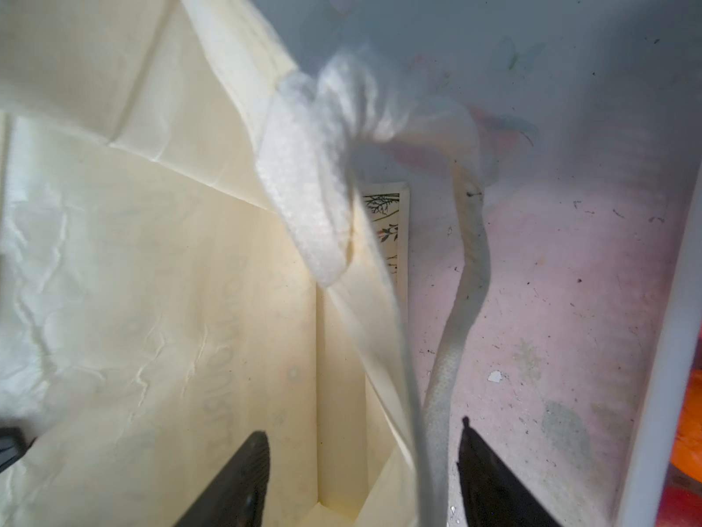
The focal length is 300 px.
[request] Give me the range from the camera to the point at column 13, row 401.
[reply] 14.5 cm
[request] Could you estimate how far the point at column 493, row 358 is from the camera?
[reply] 27.3 cm
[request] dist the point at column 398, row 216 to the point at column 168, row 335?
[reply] 23.6 cm
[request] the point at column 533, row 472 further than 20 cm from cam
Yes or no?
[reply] yes
